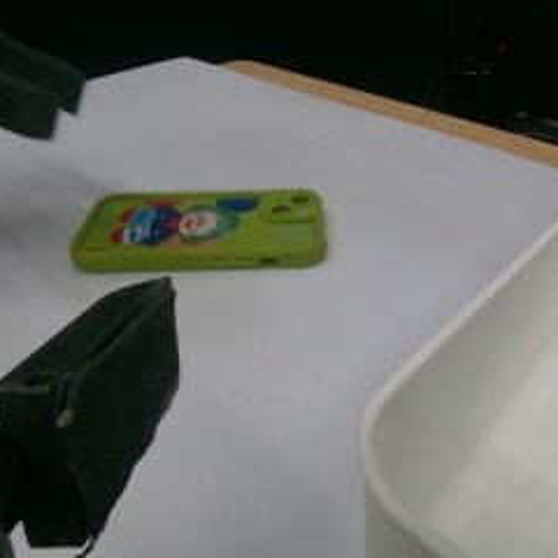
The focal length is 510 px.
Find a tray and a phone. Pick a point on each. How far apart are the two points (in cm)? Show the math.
Tray: pixel (505, 473), depth ≈ 19.5 cm
Phone: pixel (156, 231), depth ≈ 31.3 cm
Gap across the image ≈ 20.5 cm
Depth gap = 31.3 - 19.5 = 11.8 cm
Distance = √(gap across the image² + depth gap²) = √(20.5² + 11.8²) = 23.7 cm
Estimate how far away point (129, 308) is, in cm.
7.9
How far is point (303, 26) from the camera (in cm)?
155.2
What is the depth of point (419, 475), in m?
0.159
